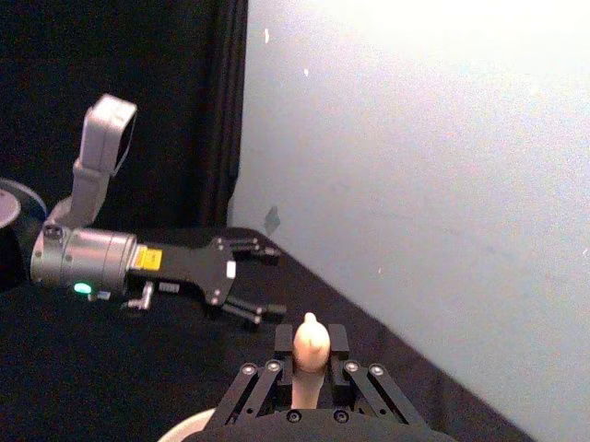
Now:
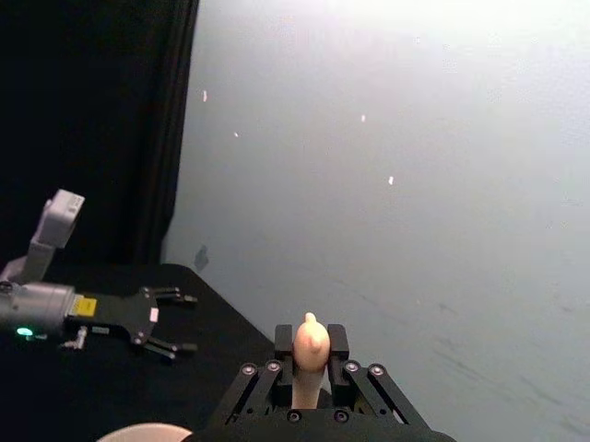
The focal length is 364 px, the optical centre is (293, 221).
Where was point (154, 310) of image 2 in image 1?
[231, 265]
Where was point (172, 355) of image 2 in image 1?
[257, 319]
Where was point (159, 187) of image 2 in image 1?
[221, 145]
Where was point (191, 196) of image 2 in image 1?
[257, 152]
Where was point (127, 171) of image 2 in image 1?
[188, 129]
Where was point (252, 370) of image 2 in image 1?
on the gripper
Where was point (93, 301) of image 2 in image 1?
[158, 253]
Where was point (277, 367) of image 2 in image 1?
on the gripper
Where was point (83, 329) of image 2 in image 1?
[149, 285]
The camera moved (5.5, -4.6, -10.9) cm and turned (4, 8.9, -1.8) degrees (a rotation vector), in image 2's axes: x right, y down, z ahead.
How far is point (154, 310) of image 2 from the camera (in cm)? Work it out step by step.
Match in image 1: (231, 265)
Lens distortion: small
With the camera's turn undone = (231, 265) rotated by (-4, -8.9, 1.8) degrees = (168, 290)
Parallax in y = 290 - 310 = -20 px
Pixels from centre = 290 - 221 = 69 px
Depth = (focal length × move down - pixels from centre × move ahead) / parallax = (364 × (-4.6) - 69 × (-10.9)) / (-20) = (-1674.4 - (-752.1)) / (-20) = -922.3 / (-20) = 46.1 cm
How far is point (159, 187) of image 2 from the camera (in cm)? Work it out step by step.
Match in image 1: (221, 145)
Lens distortion: small
With the camera's turn undone = (221, 145) rotated by (-4, -8.9, 1.8) degrees = (163, 165)
Parallax in y = 165 - 187 = -22 px
Pixels from centre = 165 - 221 = -56 px
Depth = (focal length × move down - pixels from centre × move ahead) / parallax = (364 × (-4.6) - (-56) × (-10.9)) / (-22) = (-1674.4 - 610.4) / (-22) = -2284.8 / (-22) = 103.9 cm
